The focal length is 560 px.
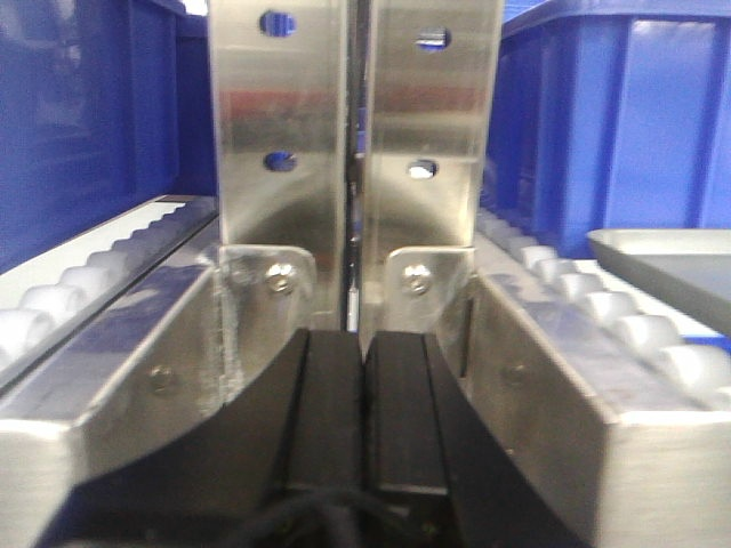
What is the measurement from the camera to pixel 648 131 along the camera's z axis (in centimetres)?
36.8

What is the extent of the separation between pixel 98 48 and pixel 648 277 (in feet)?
1.254

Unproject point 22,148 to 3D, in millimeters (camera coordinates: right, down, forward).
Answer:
(-173, -53, 299)

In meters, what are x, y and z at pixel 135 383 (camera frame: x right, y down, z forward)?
(-0.055, 0.034, 0.145)

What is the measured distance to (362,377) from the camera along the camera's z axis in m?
0.096

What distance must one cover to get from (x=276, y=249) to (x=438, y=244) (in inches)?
2.58

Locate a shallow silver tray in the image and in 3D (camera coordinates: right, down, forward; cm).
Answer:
(674, 263), at (21.1, 0.9, 37.1)

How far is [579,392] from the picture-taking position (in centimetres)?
13.3

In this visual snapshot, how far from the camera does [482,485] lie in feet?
0.223

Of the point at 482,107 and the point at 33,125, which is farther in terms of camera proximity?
the point at 33,125

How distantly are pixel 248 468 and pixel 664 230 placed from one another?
16.16 inches

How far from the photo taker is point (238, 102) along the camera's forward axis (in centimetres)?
21.2

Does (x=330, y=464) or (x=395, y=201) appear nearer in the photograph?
(x=330, y=464)

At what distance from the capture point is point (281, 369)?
0.097 metres

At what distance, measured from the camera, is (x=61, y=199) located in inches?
13.48

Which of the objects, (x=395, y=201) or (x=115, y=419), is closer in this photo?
(x=115, y=419)

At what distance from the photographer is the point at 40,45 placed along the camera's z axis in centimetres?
30.3

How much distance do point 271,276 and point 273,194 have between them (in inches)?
1.30
